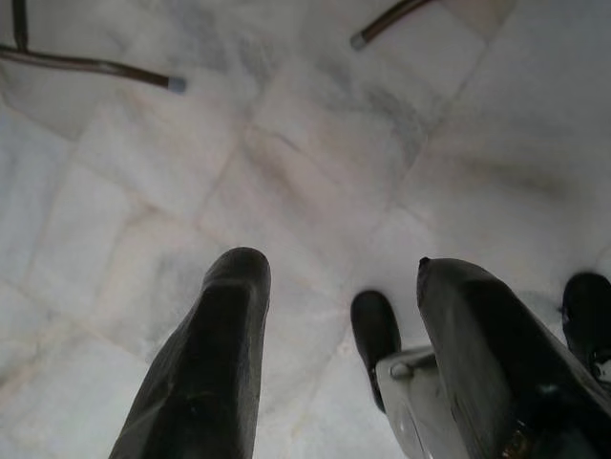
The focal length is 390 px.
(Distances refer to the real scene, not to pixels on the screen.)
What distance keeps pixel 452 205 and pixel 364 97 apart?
0.241 metres

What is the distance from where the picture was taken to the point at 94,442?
69.4 cm

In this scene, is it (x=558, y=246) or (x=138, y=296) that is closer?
(x=558, y=246)

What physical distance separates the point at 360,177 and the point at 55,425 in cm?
71.8

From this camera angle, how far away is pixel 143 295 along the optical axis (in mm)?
696

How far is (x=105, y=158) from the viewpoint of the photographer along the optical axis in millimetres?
723

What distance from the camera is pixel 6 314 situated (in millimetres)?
725

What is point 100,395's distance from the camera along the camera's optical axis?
27.42 inches

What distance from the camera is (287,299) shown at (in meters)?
0.666

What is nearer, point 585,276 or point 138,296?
point 585,276

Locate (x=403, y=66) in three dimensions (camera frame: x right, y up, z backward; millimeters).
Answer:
(166, 284, -665)

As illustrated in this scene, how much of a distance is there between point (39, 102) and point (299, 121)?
54.4cm

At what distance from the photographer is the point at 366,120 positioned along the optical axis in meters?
0.668

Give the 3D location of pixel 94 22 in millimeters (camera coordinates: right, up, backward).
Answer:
(-434, 421, -774)

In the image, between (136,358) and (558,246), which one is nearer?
(558,246)

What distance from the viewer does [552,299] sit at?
619 mm

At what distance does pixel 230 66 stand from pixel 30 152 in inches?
17.28

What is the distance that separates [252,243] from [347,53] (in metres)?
0.376

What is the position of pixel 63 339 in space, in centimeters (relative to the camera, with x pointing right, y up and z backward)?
(-45.6, -20.6, -70.9)

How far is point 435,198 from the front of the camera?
0.649 m

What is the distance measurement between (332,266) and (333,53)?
378mm
